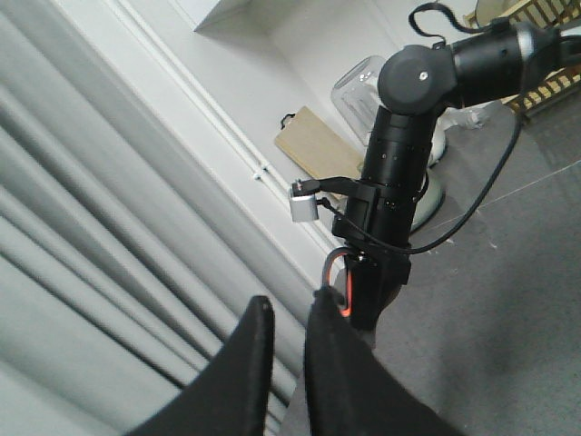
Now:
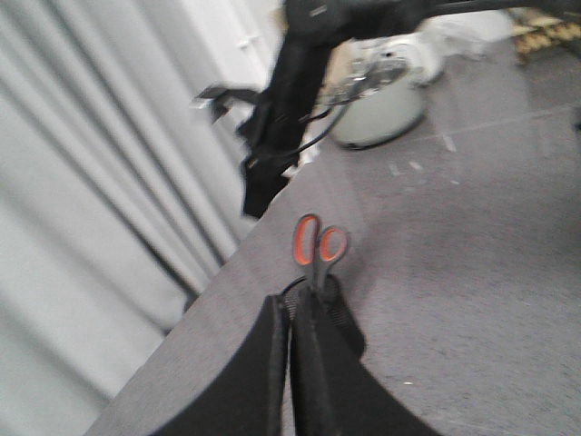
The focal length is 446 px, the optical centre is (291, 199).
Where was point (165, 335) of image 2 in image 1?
out of view
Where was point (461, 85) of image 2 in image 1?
[471, 155]
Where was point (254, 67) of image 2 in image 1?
[274, 193]
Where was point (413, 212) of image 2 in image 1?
[469, 302]
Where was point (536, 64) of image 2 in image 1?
[535, 119]
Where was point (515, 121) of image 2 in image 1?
[538, 182]
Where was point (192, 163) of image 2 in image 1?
[234, 303]
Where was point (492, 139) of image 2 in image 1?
[522, 206]
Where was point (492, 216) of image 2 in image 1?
[553, 293]
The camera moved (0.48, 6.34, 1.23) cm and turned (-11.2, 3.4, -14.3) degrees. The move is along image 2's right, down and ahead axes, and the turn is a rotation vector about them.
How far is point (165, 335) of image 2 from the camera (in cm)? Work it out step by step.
In image 1: out of view, so can't triangulate
Depth ≈ 80.4 cm
